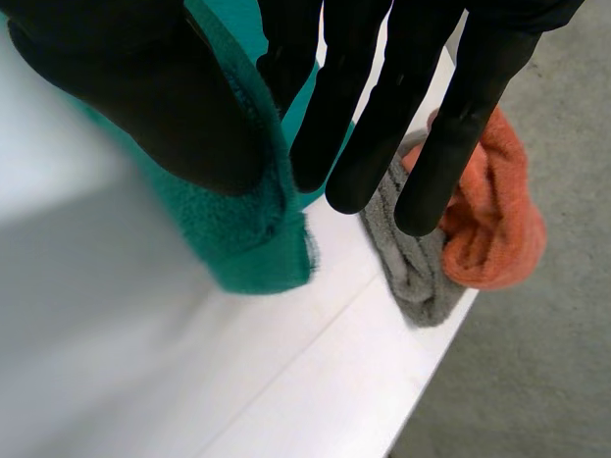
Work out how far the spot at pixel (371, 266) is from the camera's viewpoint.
38.3 centimeters
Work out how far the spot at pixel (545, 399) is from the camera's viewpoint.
85.8 centimeters
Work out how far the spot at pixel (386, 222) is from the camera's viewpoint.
36.7 centimeters
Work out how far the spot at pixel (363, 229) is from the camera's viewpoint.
38.7 centimeters
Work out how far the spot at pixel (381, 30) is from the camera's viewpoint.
52.1 centimeters
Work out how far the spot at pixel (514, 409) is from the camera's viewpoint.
92.3 centimeters
